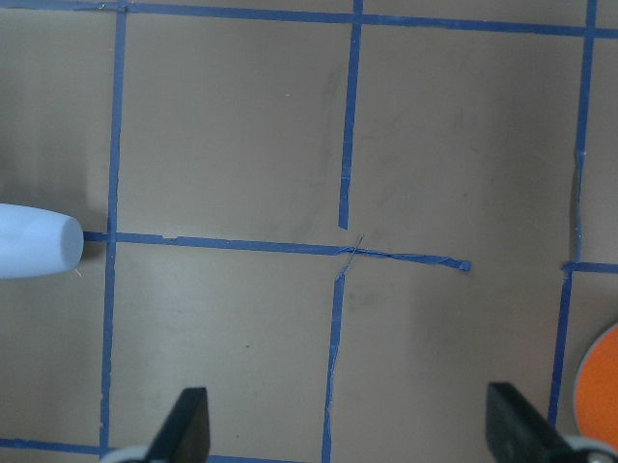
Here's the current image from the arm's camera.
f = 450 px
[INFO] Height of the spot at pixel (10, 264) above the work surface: 6.1 cm
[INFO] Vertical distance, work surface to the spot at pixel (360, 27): 0.0 cm
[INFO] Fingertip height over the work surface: 31.1 cm
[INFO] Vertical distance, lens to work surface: 46.8 cm
